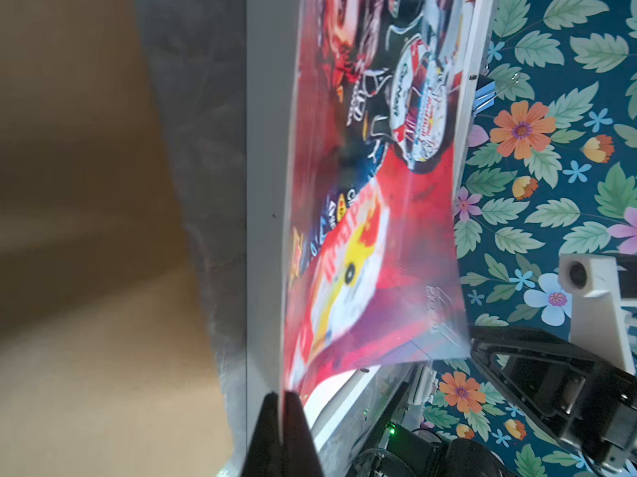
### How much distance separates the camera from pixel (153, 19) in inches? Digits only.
3.7

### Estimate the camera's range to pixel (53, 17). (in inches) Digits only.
2.8

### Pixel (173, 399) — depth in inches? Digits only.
5.3

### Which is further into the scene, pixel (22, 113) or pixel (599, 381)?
pixel (599, 381)

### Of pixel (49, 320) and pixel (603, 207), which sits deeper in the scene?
pixel (603, 207)

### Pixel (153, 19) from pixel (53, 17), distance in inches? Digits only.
1.1

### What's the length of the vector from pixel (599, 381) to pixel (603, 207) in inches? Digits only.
15.8

